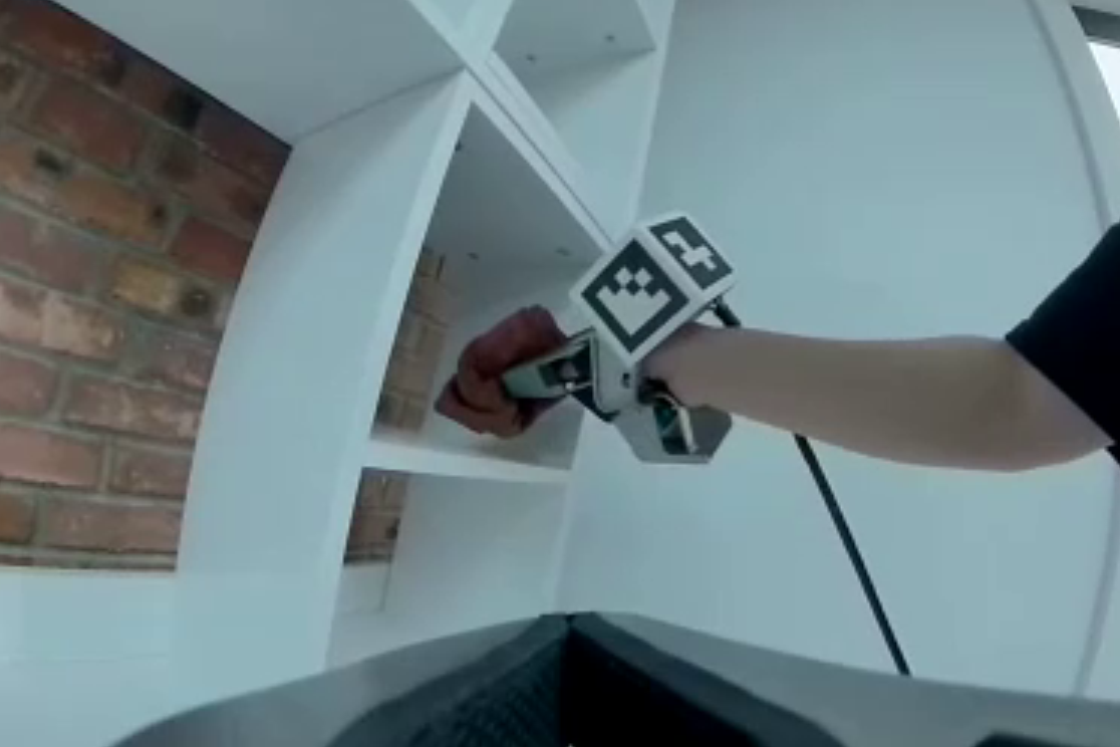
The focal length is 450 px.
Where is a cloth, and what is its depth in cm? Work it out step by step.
Pixel: (483, 371)
Endpoints: (480, 432), (542, 308)
Size in the image = sqrt((542 - 480)^2 + (432 - 308)^2) = 139 px
Real size ≈ 12.5 cm
Distance = focal length * real size / size in the image = 450 * 12.5 / 139 = 40.5 cm
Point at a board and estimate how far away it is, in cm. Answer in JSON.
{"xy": [465, 459], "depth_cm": 33.1}
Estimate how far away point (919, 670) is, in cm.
50.0
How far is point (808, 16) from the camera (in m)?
0.790
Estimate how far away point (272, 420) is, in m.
0.275
